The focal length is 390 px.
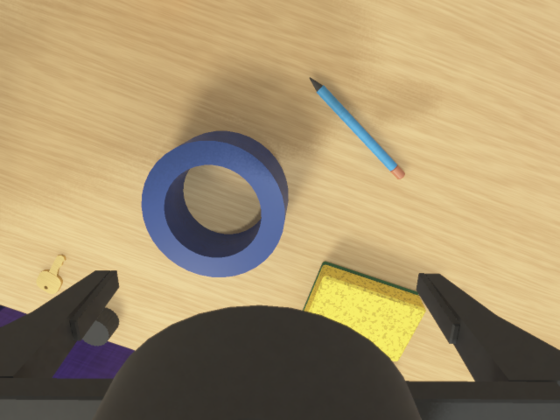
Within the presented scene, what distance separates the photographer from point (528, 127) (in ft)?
1.000

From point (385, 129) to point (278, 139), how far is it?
0.087 metres

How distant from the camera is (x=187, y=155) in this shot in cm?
28.5

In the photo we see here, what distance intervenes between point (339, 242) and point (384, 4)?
19.3 centimetres

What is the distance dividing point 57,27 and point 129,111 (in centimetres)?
8.2

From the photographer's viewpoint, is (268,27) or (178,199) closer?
(268,27)

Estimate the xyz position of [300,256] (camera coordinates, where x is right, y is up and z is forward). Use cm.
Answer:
(1.9, -4.3, 35.9)

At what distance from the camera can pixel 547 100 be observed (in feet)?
0.975

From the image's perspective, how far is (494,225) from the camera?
0.334 m

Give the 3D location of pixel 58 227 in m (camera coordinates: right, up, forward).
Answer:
(-0.210, -0.016, 0.368)

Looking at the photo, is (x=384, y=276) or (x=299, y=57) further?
(x=384, y=276)

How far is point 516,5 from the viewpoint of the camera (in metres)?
0.278

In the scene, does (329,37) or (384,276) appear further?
(384,276)

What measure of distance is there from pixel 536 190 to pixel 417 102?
12.5 centimetres

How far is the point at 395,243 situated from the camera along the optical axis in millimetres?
347

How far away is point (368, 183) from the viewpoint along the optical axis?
33.0 cm

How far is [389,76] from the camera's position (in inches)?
11.82
